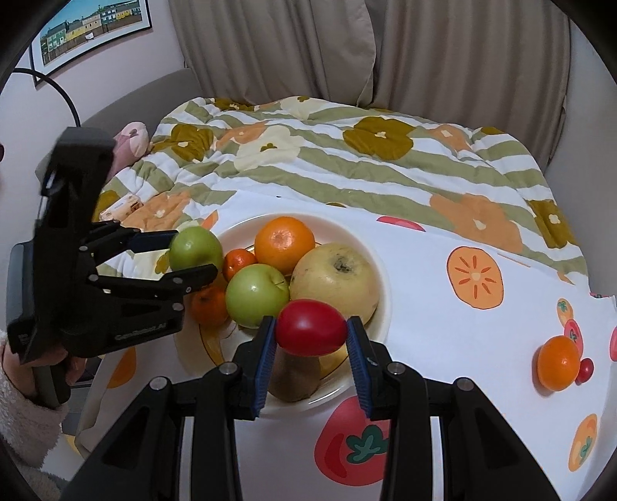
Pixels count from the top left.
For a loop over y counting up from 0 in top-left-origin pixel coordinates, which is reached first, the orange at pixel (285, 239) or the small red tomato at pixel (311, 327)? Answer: the orange
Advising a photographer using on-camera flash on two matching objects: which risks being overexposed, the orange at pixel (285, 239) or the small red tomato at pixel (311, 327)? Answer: the small red tomato
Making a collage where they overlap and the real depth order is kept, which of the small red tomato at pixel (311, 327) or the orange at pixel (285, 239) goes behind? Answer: the orange
